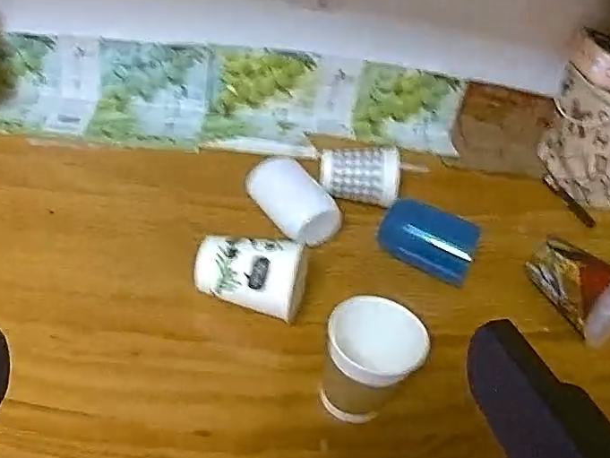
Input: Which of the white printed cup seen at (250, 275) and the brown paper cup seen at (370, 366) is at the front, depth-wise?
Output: It looks like the brown paper cup is nearer.
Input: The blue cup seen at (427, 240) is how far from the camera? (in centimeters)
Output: The depth is 52 centimeters.
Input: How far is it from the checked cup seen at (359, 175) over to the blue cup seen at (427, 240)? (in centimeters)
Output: About 11 centimeters.
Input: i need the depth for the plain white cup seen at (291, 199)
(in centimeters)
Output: I'd say 55 centimeters.
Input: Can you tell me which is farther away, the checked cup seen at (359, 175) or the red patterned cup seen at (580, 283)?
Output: That's the checked cup.
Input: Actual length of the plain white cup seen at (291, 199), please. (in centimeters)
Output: That's around 11 centimeters.
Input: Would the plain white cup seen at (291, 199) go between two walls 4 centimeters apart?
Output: no
